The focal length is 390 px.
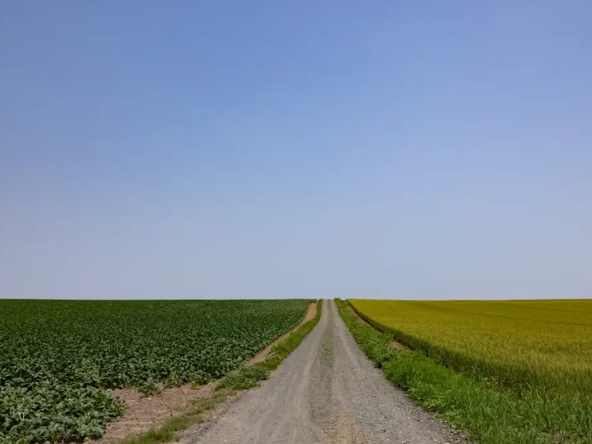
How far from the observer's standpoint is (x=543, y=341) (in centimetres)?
1917

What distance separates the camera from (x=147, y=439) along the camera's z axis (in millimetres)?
9714

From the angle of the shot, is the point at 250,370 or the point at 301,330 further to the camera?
the point at 301,330

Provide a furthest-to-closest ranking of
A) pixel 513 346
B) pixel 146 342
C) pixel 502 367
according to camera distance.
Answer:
pixel 146 342, pixel 513 346, pixel 502 367

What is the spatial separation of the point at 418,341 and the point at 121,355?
1667 cm

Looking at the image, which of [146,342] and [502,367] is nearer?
[502,367]

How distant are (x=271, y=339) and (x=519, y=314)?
107 ft

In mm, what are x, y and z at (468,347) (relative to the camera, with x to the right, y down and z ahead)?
(8161, 6026, 17484)

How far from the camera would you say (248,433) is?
10101mm

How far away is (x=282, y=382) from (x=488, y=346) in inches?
378

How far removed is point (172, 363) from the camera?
2027 centimetres

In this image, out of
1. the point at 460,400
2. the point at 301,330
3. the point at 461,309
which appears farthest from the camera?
the point at 461,309

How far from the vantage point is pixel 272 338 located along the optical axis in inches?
1282

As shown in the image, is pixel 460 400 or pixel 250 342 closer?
pixel 460 400

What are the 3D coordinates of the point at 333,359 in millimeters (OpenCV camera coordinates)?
(2204, 7989, 21996)

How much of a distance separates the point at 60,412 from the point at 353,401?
865 centimetres

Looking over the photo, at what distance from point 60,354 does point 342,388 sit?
16671 millimetres

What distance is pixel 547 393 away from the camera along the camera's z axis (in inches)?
392

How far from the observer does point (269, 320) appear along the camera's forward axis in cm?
4690

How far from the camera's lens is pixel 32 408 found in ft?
38.6

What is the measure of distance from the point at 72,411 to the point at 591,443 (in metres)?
13.4

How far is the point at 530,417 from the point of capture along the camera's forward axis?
28.6 feet

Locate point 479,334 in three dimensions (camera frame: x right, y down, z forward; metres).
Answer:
(11.51, 7.16, 23.13)
